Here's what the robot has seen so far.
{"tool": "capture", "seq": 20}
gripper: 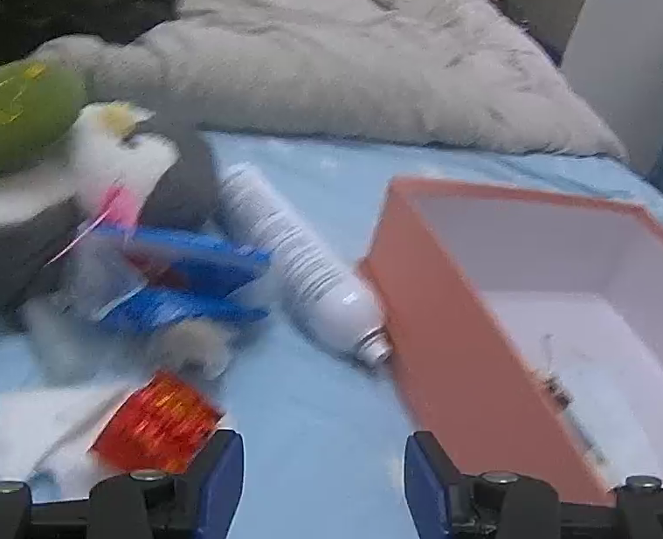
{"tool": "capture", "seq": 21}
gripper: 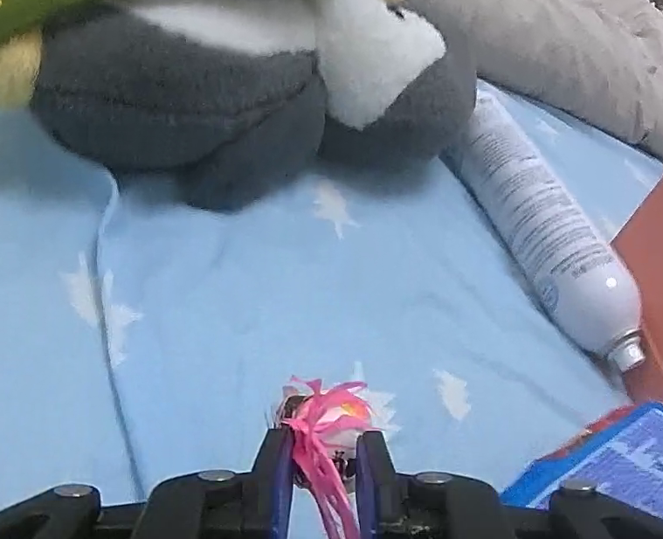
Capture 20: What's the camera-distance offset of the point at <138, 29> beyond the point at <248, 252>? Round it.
about 10in
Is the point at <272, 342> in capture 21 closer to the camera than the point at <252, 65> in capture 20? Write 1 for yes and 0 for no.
1
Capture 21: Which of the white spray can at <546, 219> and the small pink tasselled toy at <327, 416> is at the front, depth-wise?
the small pink tasselled toy
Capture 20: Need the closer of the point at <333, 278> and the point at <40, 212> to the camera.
the point at <40, 212>
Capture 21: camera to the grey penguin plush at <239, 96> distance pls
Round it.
about 12in
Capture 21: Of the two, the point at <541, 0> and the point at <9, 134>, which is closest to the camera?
the point at <9, 134>
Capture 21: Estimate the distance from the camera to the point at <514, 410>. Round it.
about 12in
